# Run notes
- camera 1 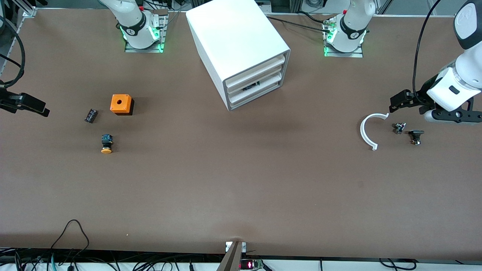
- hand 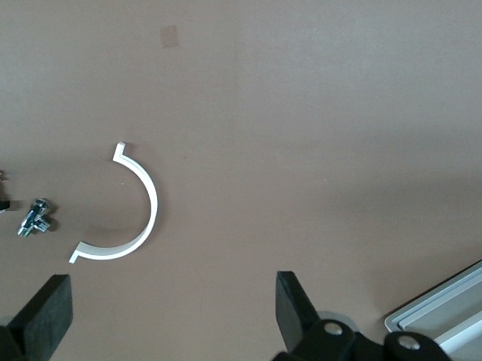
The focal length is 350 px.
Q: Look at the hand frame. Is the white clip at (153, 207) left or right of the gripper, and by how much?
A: Left by 5.7 cm.
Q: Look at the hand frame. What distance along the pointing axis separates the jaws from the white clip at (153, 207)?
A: Around 35.2 cm.
